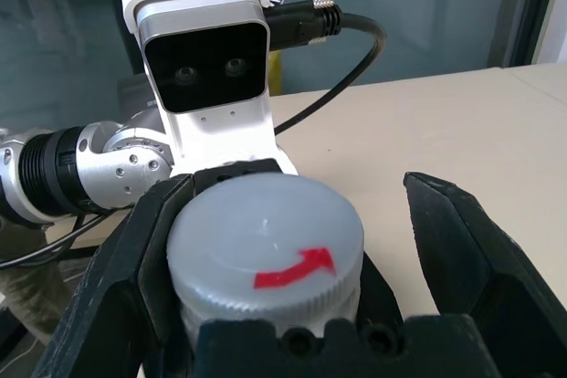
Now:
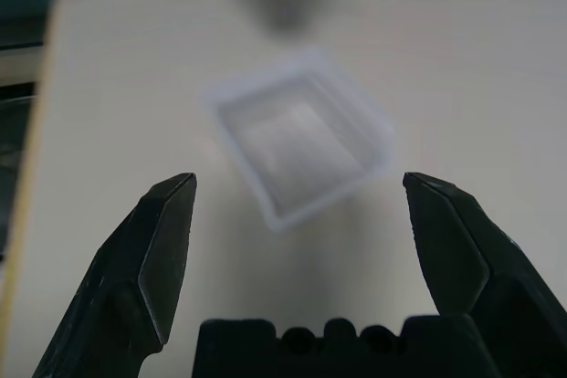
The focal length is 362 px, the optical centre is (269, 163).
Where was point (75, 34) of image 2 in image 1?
hidden
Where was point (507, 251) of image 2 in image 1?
on the gripper
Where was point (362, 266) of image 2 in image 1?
out of view
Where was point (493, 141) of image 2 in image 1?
out of view
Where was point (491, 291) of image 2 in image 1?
on the gripper
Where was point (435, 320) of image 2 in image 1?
on the gripper
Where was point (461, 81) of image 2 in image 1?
out of view
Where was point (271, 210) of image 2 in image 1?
out of view
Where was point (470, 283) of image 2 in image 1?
on the gripper
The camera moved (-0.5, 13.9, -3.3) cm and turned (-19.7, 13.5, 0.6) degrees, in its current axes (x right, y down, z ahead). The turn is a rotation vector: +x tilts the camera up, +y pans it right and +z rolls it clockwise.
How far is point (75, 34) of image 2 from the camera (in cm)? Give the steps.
In image 1: hidden, so can't triangulate
Depth ~ 33.7 cm
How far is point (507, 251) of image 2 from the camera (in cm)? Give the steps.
In image 1: it moves with the camera, so can't triangulate
Depth ~ 7.9 cm
